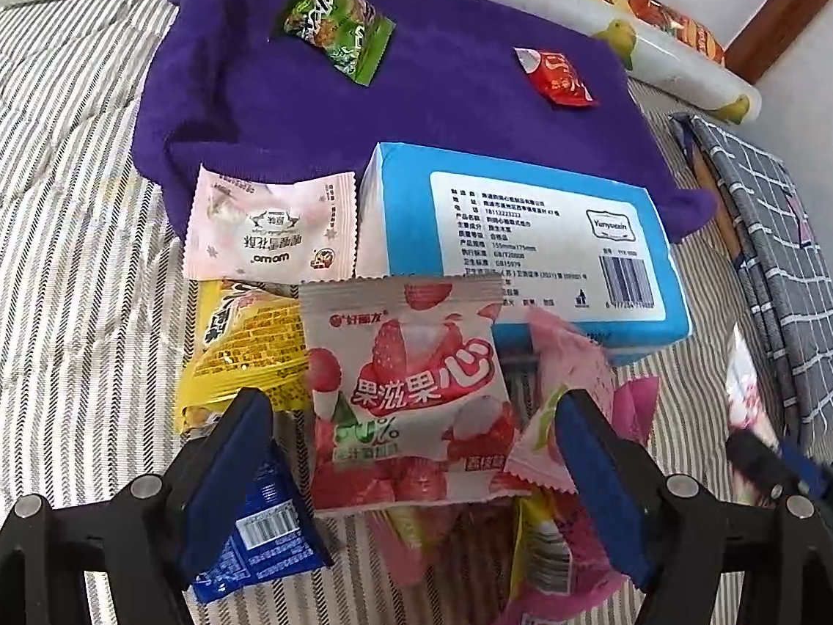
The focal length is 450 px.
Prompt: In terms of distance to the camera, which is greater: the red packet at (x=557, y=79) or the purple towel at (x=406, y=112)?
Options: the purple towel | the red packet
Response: the red packet

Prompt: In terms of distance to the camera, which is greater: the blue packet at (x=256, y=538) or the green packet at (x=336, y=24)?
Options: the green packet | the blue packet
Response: the green packet

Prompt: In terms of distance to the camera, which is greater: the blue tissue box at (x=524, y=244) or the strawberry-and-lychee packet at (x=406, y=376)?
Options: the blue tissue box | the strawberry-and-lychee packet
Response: the blue tissue box

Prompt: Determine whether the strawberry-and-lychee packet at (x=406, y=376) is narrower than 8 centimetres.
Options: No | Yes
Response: Yes

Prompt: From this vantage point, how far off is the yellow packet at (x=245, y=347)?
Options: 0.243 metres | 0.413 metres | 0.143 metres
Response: 0.143 metres

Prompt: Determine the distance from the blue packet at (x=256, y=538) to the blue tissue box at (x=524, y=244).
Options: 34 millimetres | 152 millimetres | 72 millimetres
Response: 152 millimetres

